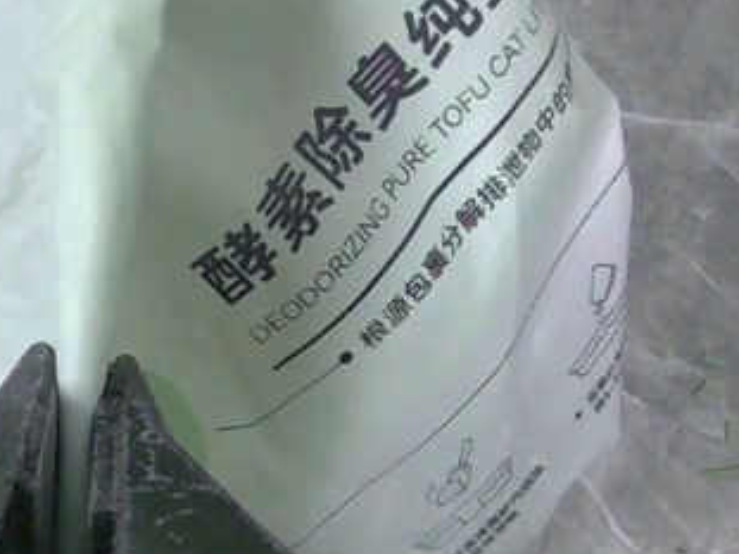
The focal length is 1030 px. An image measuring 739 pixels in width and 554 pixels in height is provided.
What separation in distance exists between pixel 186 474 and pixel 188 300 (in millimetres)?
76

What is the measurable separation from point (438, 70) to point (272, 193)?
0.035 metres

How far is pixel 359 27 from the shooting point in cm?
17.1

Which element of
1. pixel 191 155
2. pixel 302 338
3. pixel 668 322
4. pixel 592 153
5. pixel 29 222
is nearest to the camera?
pixel 29 222

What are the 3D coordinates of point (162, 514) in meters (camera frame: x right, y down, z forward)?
(-0.017, 0.020, 0.085)

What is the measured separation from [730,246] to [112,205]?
9.91 inches

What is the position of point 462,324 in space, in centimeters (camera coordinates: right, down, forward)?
(1.5, 0.8, 19.4)

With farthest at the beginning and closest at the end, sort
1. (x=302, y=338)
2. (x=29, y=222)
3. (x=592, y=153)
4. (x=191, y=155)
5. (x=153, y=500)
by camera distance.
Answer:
(x=592, y=153)
(x=302, y=338)
(x=191, y=155)
(x=29, y=222)
(x=153, y=500)

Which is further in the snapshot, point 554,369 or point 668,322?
point 668,322

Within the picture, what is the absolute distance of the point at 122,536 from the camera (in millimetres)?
79

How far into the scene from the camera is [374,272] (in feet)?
0.612

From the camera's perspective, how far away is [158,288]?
16.2 cm

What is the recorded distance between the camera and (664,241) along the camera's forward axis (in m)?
0.339

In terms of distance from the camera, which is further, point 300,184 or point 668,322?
point 668,322

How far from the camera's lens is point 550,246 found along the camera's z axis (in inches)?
8.02

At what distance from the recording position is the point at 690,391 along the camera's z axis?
1.102ft

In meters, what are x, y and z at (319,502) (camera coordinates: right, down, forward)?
(-0.010, 0.042, 0.196)

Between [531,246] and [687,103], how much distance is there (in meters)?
0.163

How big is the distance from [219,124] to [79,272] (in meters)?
0.046

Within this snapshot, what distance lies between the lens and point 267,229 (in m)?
0.175

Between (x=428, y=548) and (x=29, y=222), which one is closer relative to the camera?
(x=29, y=222)

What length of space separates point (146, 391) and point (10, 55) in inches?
2.14

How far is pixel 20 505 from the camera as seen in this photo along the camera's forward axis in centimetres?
8.5
